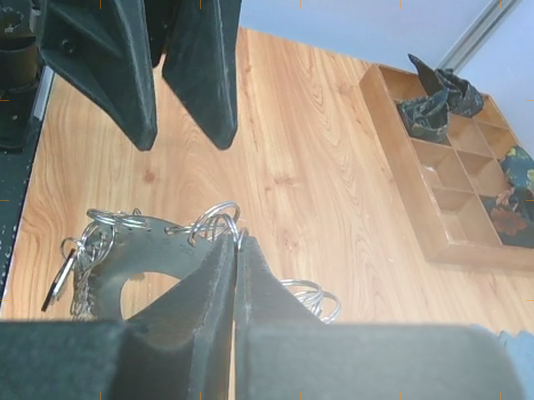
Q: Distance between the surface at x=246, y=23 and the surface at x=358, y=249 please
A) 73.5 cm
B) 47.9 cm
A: B) 47.9 cm
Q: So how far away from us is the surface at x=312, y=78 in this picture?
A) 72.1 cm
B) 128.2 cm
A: A) 72.1 cm
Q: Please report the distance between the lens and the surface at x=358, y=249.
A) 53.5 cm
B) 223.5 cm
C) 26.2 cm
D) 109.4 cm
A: A) 53.5 cm
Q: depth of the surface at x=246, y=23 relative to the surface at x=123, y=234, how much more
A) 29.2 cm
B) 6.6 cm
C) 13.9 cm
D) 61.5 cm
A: D) 61.5 cm
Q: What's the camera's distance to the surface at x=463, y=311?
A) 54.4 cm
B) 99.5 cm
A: A) 54.4 cm
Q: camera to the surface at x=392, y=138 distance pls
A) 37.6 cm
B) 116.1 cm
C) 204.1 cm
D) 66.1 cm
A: D) 66.1 cm
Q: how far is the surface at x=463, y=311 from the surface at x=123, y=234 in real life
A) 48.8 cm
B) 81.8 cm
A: A) 48.8 cm
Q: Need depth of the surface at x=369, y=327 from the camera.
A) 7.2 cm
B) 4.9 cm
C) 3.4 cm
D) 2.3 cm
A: C) 3.4 cm
